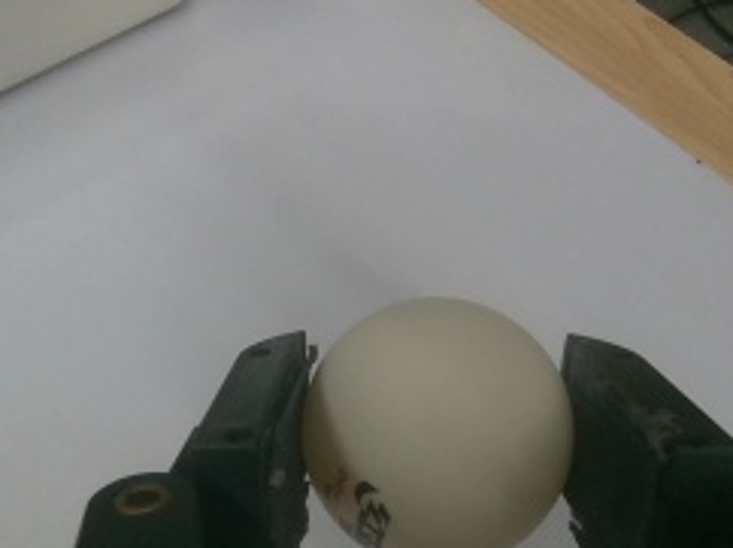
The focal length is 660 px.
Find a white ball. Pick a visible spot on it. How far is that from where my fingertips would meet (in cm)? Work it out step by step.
Where the fingertips would meet: pixel (420, 391), depth ≈ 11.2 cm
White ball: pixel (440, 437), depth ≈ 8.1 cm
Ahead = object depth - fingertip depth = 8.1 - 11.2 = -3.1 cm
Right of the fingertips ≈ 0.0 cm
Down from the fingertips ≈ 0.4 cm
Straight-line distance = √(ahead² + right² + down²) = √((-3.1)² + 0.0² + 0.4²) = 3.1 cm
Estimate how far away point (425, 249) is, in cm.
26.2
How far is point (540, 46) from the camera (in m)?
0.348
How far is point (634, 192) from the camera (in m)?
0.284
